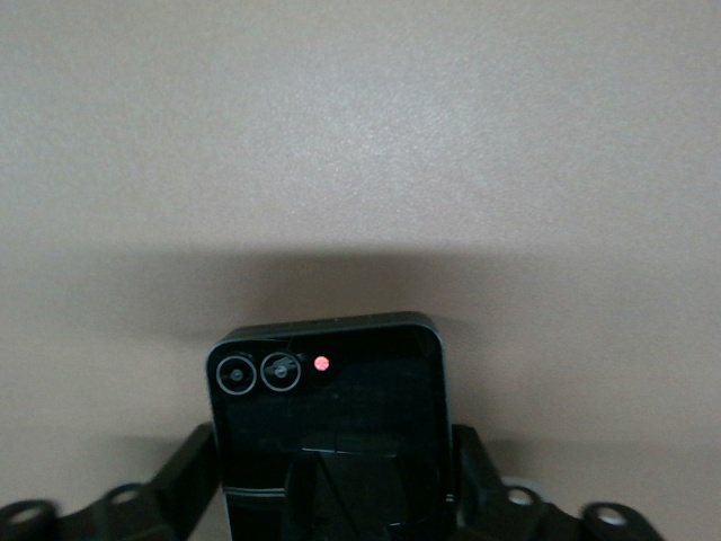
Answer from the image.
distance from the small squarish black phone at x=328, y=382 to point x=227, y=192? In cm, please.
7.1 centimetres
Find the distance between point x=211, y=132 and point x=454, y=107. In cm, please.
8.0 centimetres
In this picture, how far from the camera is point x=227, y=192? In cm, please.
14.5 centimetres
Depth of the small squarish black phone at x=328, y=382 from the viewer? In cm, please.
13.5 centimetres
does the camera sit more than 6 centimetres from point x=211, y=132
Yes
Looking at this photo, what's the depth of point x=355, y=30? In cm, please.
13.7 centimetres
